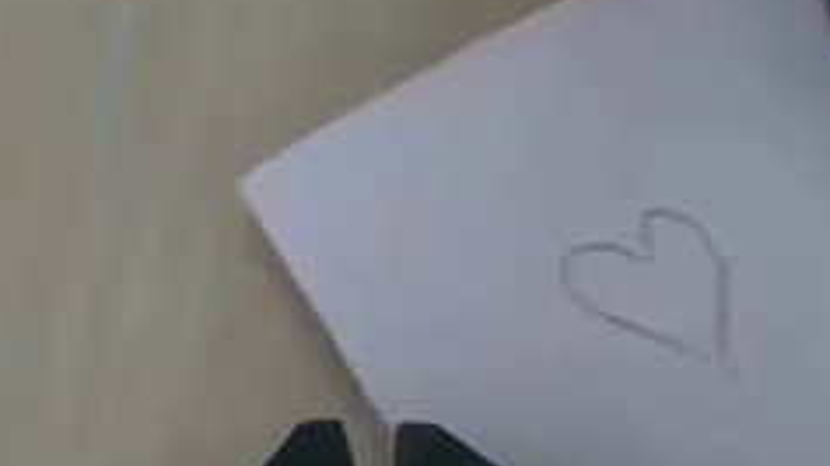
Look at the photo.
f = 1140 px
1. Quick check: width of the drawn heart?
About 0.015 meters across.
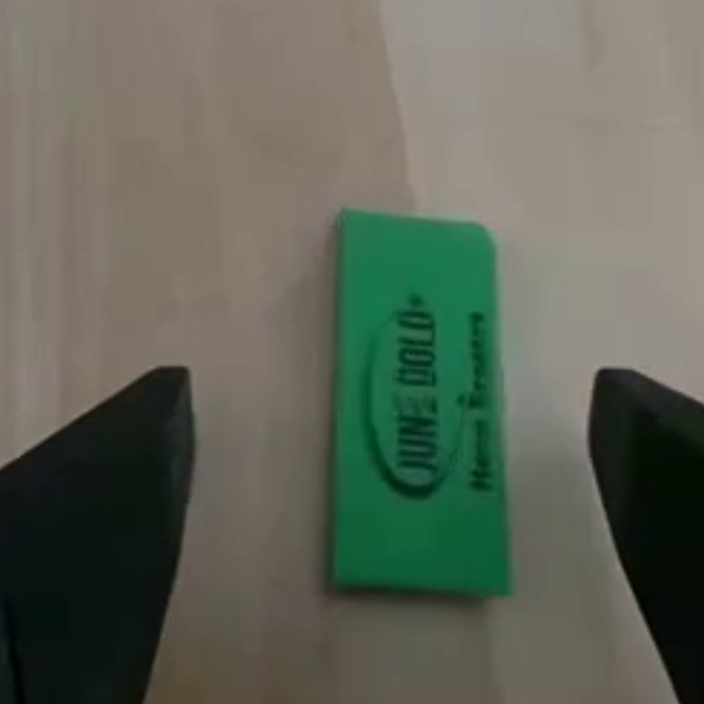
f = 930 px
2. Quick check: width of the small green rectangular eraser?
About 0.020 meters across.
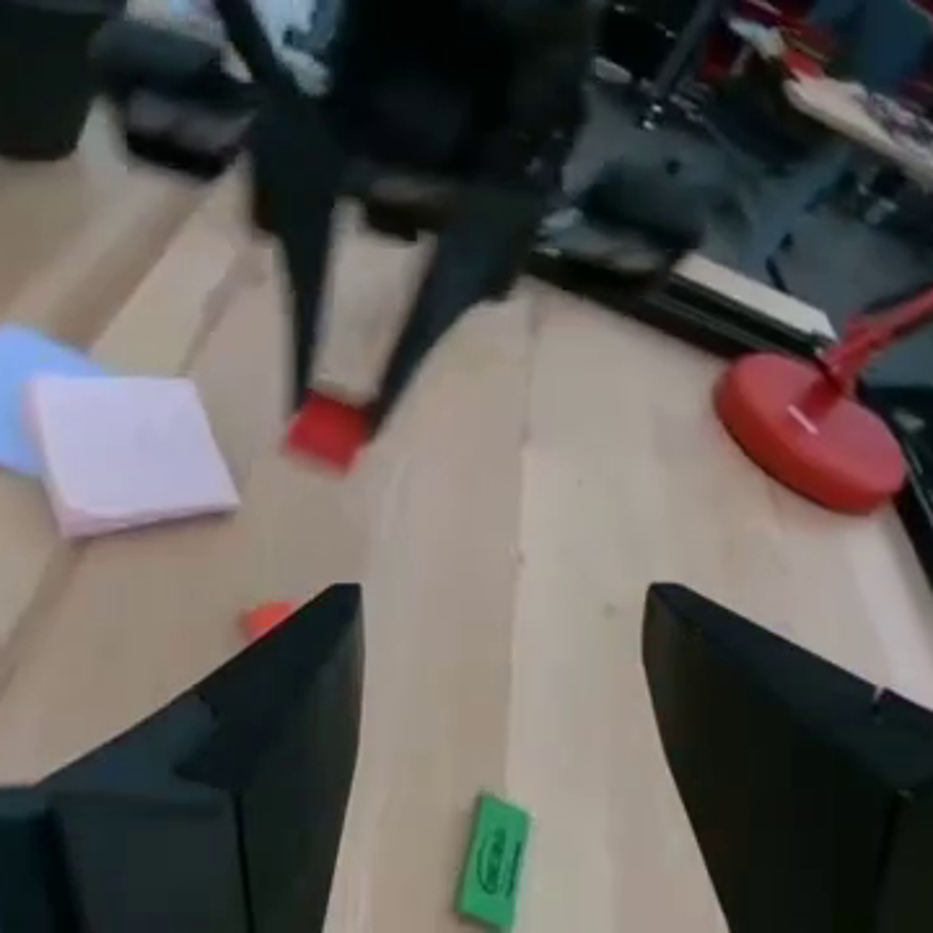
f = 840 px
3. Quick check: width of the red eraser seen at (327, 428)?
About 0.019 meters across.
